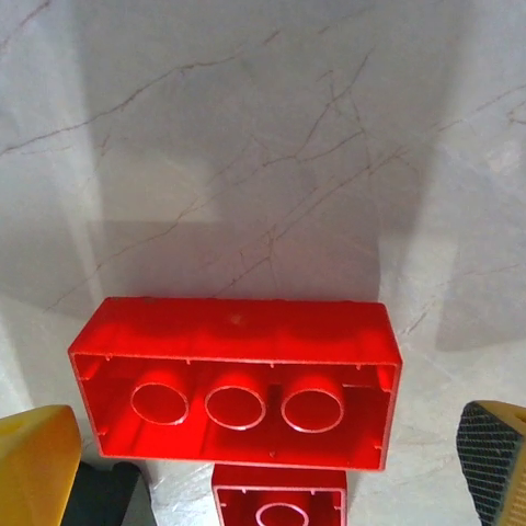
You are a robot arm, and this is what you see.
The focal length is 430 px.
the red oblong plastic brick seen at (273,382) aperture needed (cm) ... 3.5
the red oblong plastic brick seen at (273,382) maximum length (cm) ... 6.3
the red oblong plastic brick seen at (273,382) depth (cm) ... 9.1
